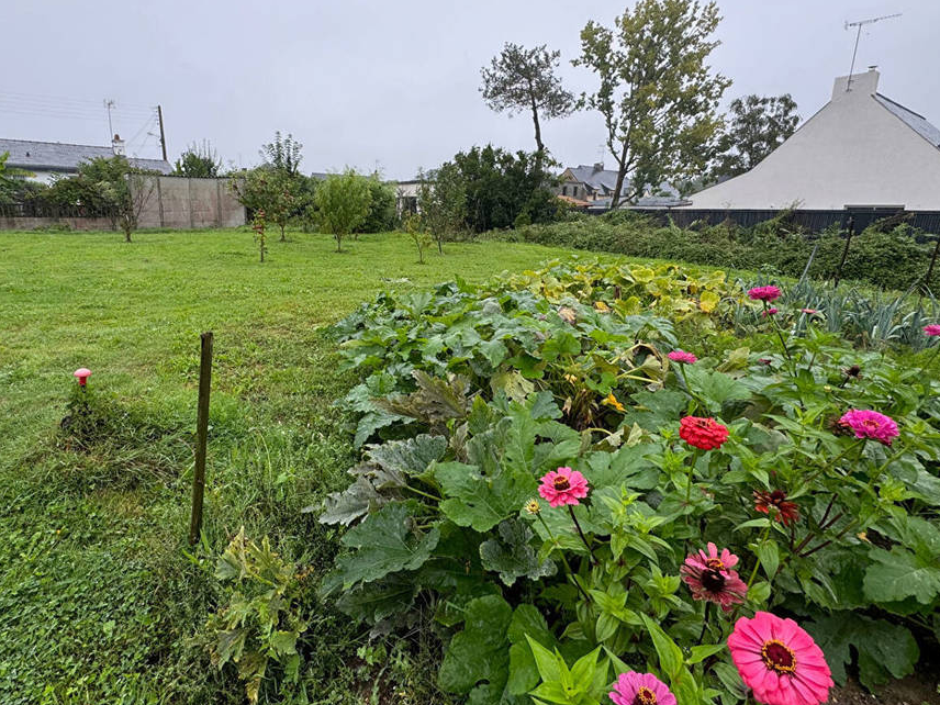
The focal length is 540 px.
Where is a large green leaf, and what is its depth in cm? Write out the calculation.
Location: (870, 646)
Edges: (807, 628), (915, 661)
Size in the image = sqrt((915 - 807)**2 + (661 - 628)**2) = 113 px
Real size ~ 18.6 cm
Depth = focal length * real size / size in the image = 540 * 18.6 / 113 = 88.9 cm
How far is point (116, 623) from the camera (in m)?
1.109
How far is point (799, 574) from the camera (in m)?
0.881
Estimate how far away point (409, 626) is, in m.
1.066
